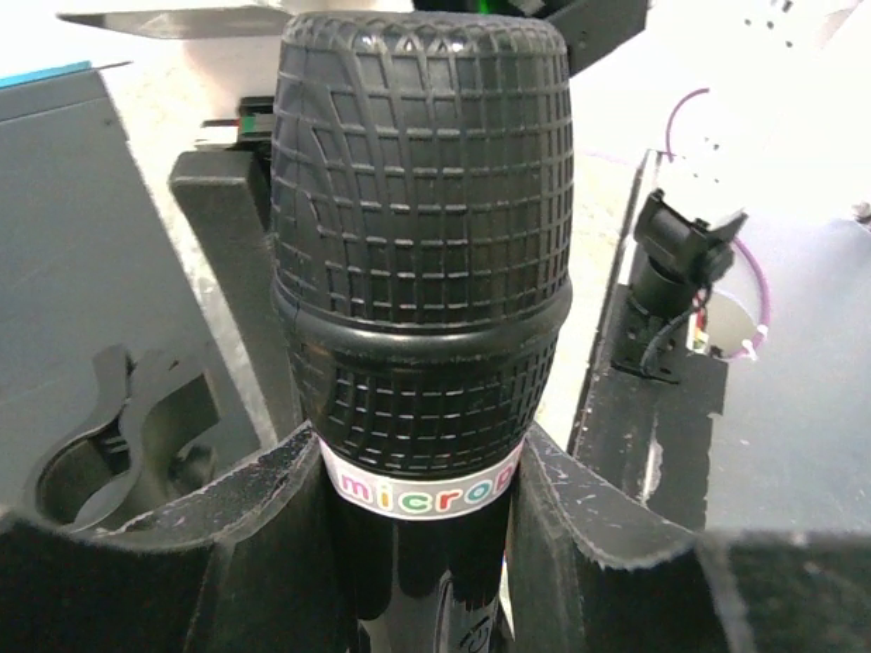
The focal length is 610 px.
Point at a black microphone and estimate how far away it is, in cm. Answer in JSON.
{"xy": [422, 158], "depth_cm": 6.5}
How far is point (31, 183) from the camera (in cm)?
34.4
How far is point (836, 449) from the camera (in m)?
0.55
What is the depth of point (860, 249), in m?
0.73
